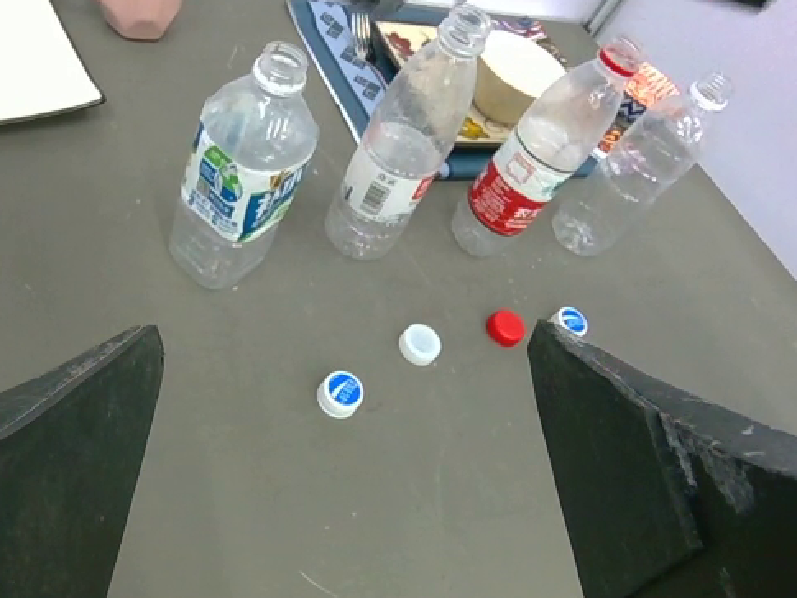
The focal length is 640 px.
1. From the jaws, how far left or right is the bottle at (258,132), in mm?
I'd say 50 mm left.
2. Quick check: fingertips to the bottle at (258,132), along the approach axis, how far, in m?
0.217 m forward.
